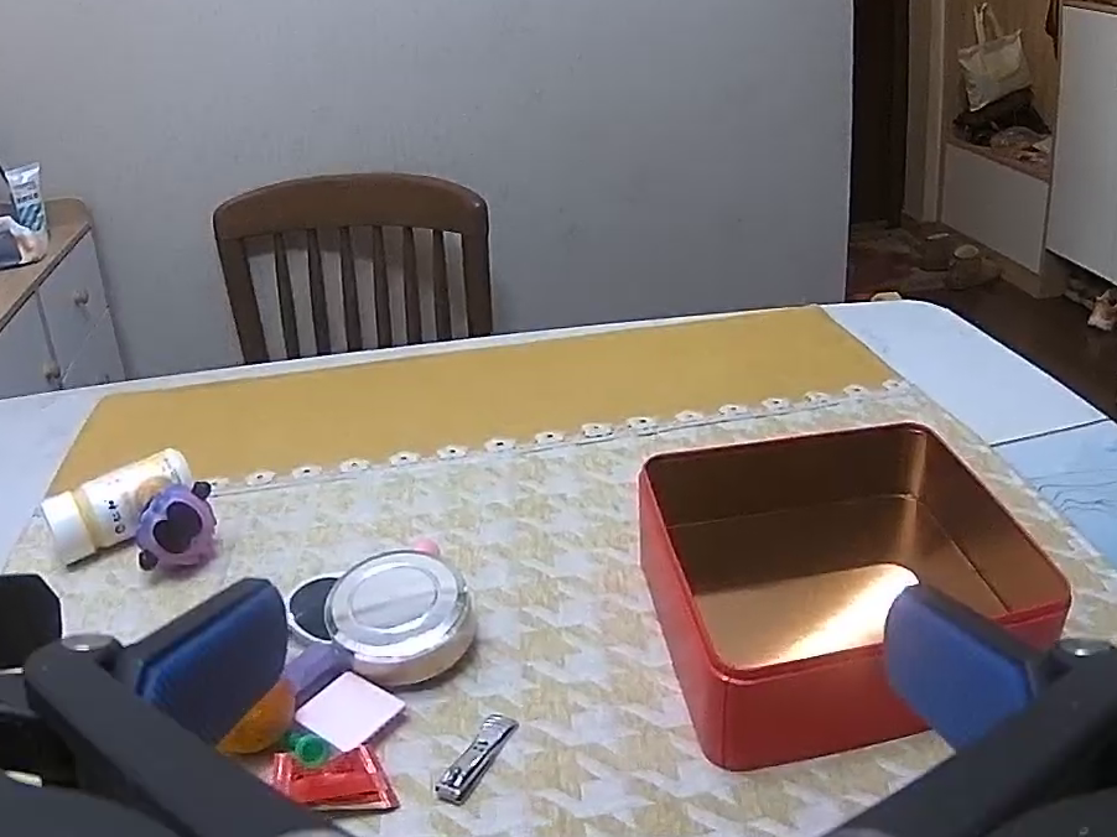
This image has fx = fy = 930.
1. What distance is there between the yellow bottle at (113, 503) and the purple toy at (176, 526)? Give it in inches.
2.6
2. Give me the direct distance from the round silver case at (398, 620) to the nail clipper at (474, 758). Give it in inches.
3.3
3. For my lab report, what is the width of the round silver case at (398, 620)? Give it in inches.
2.9
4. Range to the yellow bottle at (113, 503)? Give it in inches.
21.4
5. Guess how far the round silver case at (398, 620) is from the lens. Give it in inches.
17.5
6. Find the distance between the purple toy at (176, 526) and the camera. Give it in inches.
20.3
